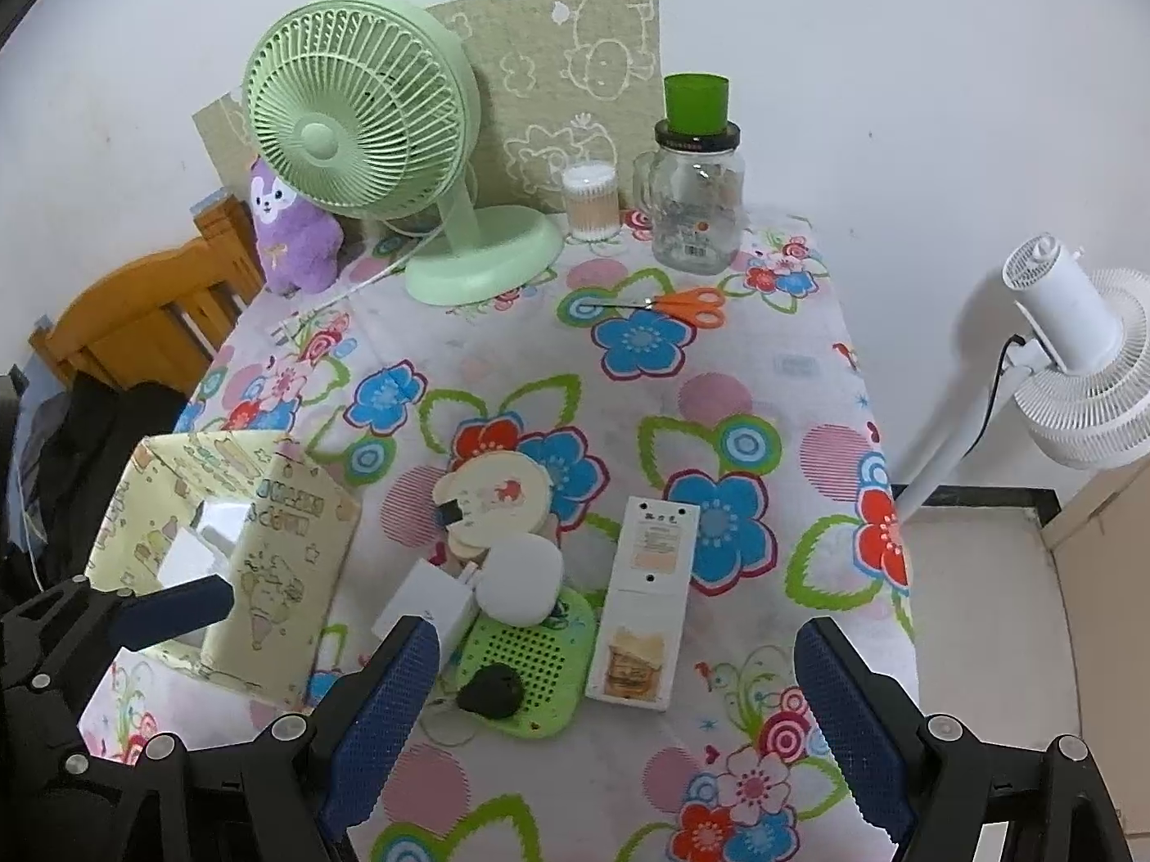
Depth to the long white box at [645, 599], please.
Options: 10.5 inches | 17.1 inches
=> 10.5 inches
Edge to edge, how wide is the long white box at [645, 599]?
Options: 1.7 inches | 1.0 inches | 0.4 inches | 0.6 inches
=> 1.7 inches
